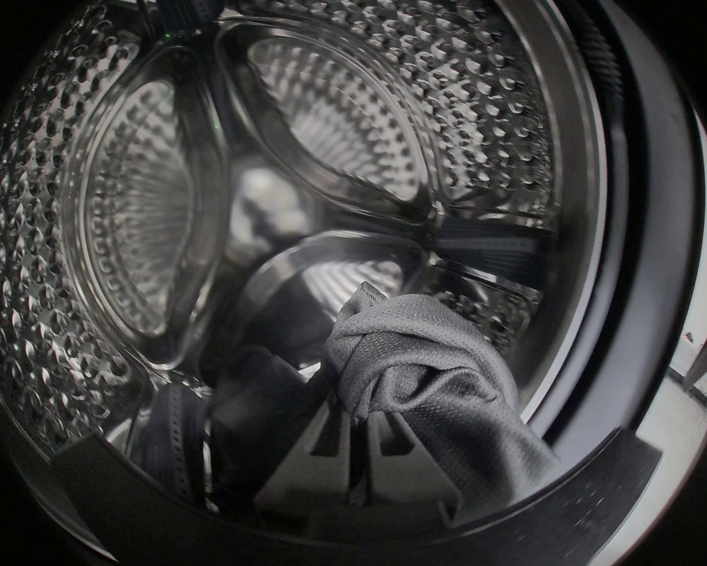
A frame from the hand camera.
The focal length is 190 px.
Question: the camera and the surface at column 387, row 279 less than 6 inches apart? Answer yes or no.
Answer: No

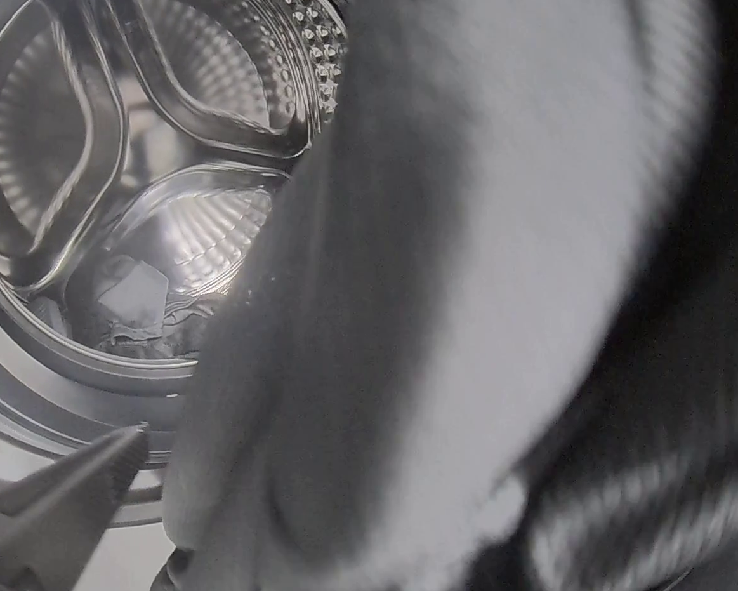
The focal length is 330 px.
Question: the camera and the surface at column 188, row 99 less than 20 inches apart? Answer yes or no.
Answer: Yes

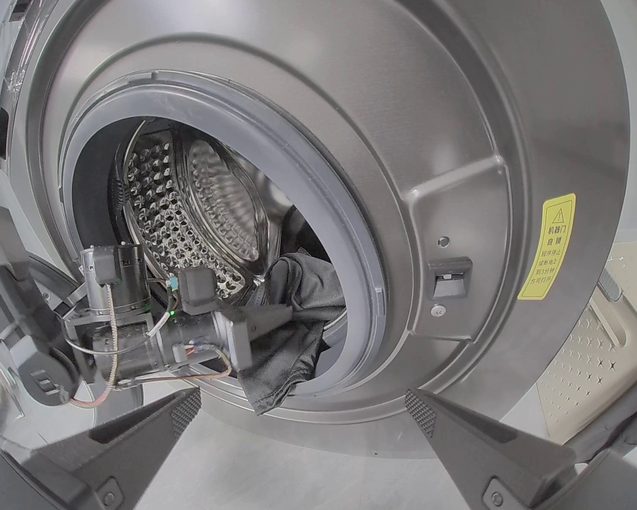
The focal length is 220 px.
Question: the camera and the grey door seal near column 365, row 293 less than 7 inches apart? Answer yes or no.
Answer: Yes

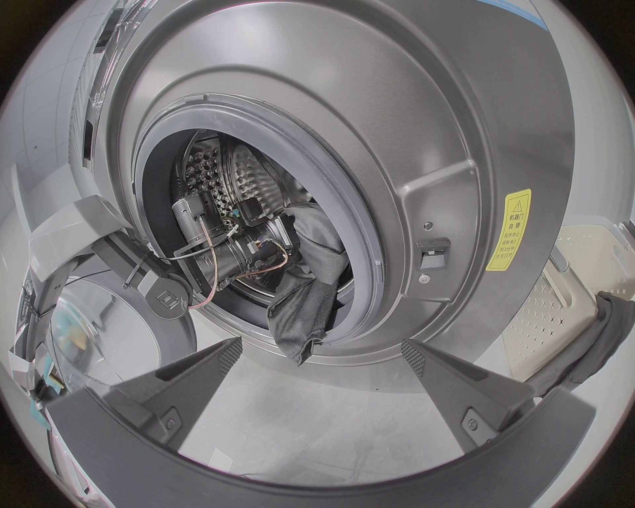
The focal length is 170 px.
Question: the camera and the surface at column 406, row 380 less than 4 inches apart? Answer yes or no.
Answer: No

